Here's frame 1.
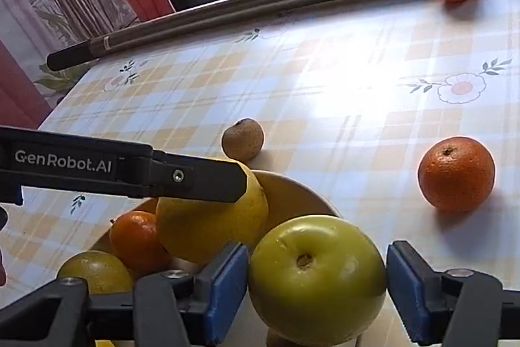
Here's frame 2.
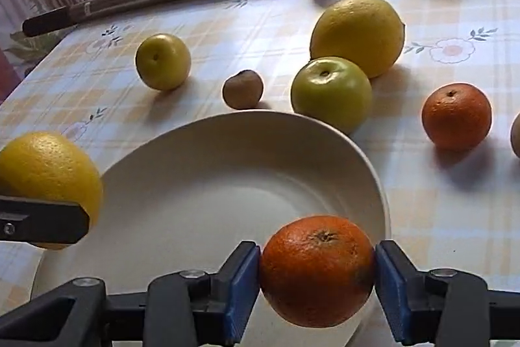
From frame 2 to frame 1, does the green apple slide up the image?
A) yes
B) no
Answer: B
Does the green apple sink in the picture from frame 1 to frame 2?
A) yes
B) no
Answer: B
